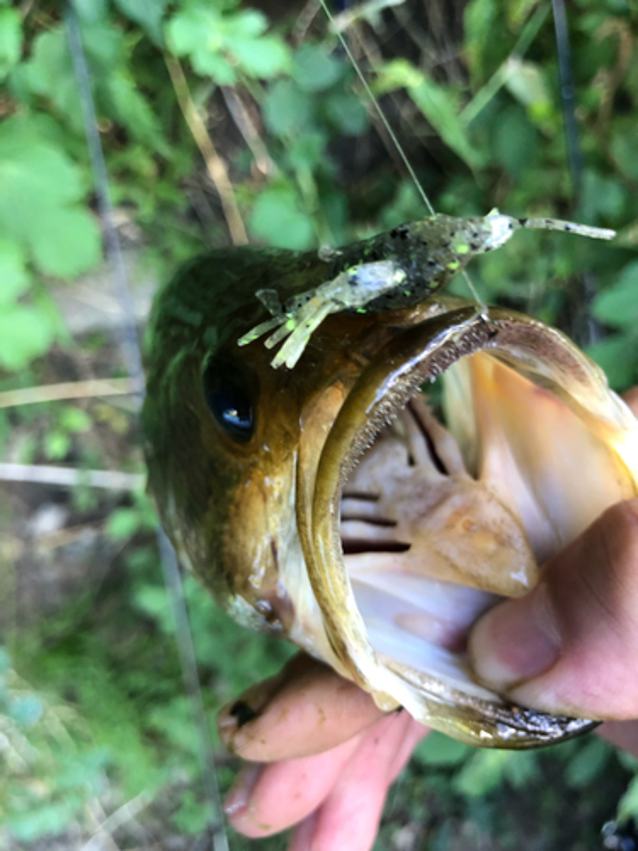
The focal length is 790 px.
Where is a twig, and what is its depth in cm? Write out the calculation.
Pixel: (208, 152)
Edges: (169, 57), (244, 244)
Apparent span = √((244 − 169)² + (244 − 57)²) = 201 px
Physical span ≈ 9.2 cm
Depth = focal length × physical span / apparent span = 790 × 9.2 / 201 = 36.2 cm
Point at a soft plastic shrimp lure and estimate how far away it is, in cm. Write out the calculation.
Pixel: (392, 273)
Edges: (239, 341), (613, 232)
Apparent span = √((613 − 239)² + (341 − 232)²) = 390 px
Physical span ≈ 6.4 cm
Depth = focal length × physical span / apparent span = 790 × 6.4 / 390 = 13.0 cm
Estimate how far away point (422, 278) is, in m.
0.131
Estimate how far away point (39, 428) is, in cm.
40.2
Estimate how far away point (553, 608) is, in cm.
17.1
